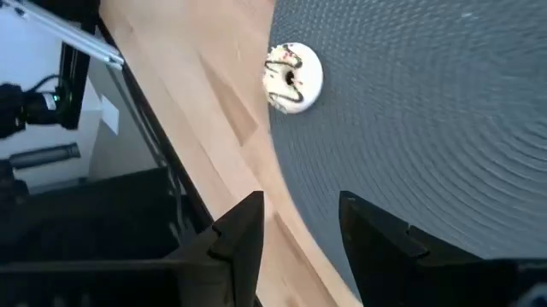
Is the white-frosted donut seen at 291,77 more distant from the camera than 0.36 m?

no

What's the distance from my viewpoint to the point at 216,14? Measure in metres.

I'd say 0.273 m.

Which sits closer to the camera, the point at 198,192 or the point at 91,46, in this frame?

Closer: the point at 198,192

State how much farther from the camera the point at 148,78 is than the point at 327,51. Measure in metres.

Roughly 0.187 m.

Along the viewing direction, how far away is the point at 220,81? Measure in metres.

I'd estimate 0.285 m.

